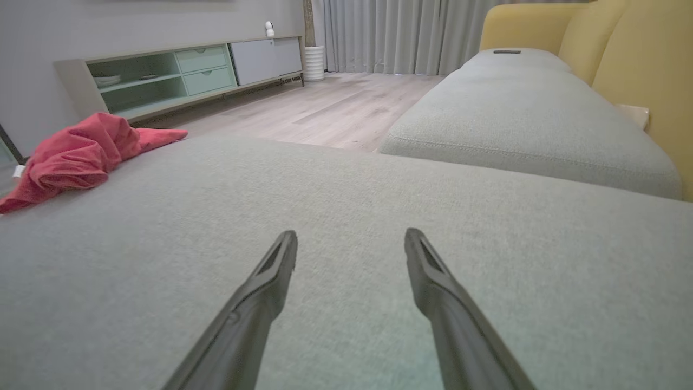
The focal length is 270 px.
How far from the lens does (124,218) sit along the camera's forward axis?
0.282m

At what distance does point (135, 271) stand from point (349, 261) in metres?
0.179

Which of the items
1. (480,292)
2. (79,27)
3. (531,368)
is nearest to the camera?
(531,368)

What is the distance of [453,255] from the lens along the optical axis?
7.98 inches

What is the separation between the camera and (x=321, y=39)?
3570 millimetres

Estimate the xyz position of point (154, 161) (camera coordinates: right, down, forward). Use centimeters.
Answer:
(-31.1, -8.9, 42.3)

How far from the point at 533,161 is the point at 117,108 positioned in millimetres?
2223

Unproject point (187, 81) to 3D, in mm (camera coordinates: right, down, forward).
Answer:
(-1143, -965, 1874)

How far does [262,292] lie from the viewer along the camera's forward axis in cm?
7.7

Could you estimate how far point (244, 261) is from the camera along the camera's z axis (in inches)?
8.44

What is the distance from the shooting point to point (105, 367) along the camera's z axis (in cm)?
15.9

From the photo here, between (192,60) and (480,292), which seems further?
(192,60)

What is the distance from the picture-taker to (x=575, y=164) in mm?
449

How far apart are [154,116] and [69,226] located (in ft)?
7.020

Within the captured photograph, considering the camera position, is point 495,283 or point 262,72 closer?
point 495,283

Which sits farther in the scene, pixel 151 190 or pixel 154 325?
pixel 151 190

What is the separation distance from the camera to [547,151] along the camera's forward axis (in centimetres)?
47.0

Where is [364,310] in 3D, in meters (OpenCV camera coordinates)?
(0.011, 0.061, 0.171)

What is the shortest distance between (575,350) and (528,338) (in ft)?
0.079

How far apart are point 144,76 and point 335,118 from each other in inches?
53.40

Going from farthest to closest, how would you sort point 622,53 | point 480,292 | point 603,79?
point 603,79 > point 622,53 > point 480,292

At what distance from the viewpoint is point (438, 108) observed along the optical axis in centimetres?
64.5

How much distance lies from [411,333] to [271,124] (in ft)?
6.365
